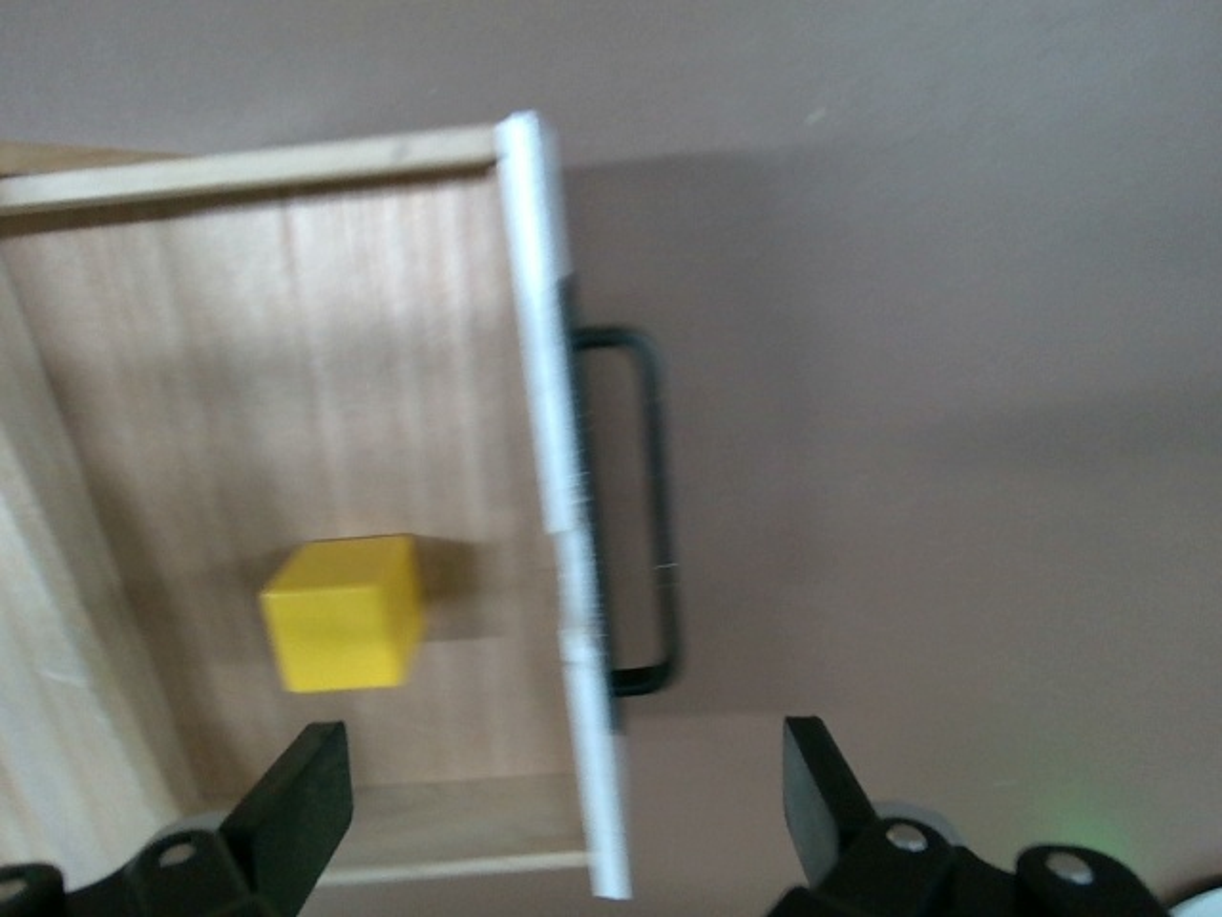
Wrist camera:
If the gripper drifted off the handle at (631, 682) and ended up over the yellow block at (340, 602), which way did it drift, right or left?
(A) left
(B) right
A

Tap the handle at (631, 682) on its side nearest the yellow block at (340, 602). Does it scoot left or right as the camera sees it?
(A) left
(B) right
B

